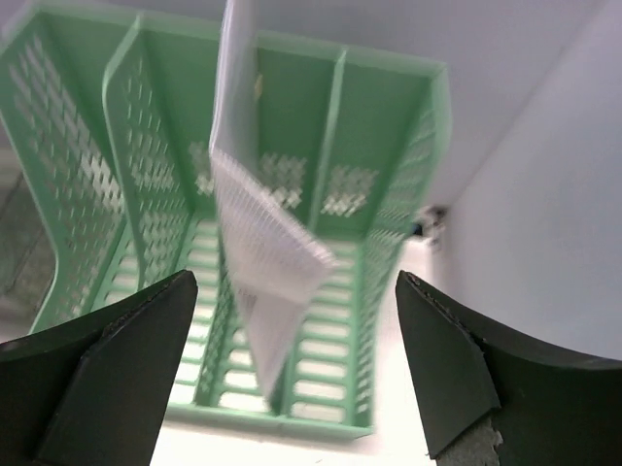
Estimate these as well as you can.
<question>What's the depth of the white document at pixel x=262, y=243 in this frame?
[a] 34.4 centimeters
[b] 17.3 centimeters
[c] 68.3 centimeters
[d] 135.9 centimeters</question>
<answer>b</answer>
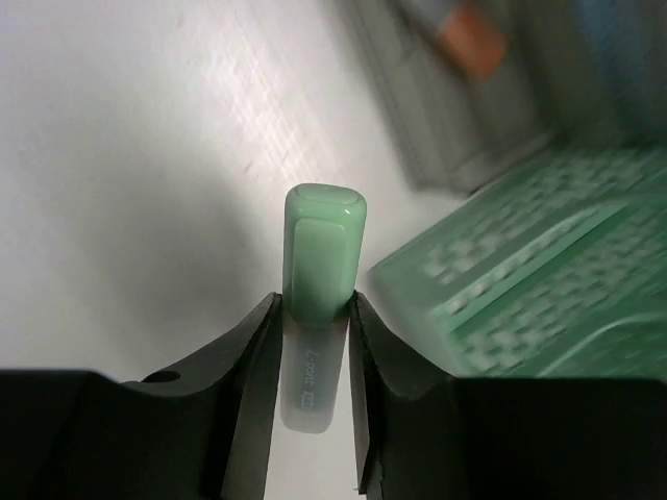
<question>What's the depth of the pale green marker at pixel x=324, y=245 in this frame?
[a] 6.2 centimeters
[b] 12.2 centimeters
[c] 8.7 centimeters</question>
<answer>b</answer>
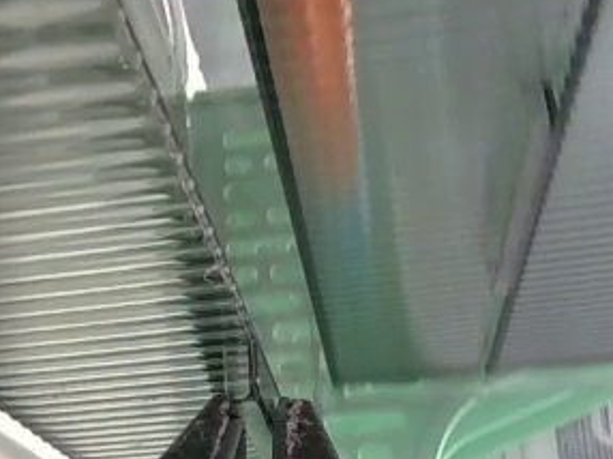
<question>What's the depth of the spot at pixel x=581, y=61 in this frame?
[a] 13.6 centimeters
[b] 23.9 centimeters</question>
<answer>a</answer>
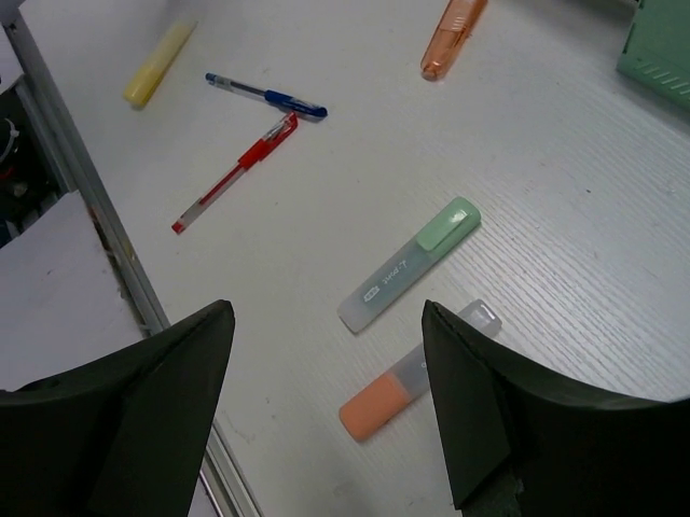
<question>What's the depth of the green highlighter at pixel x=410, y=264 in this frame?
[a] 7.5 centimeters
[b] 14.6 centimeters
[c] 28.5 centimeters
[d] 55.8 centimeters</question>
<answer>c</answer>
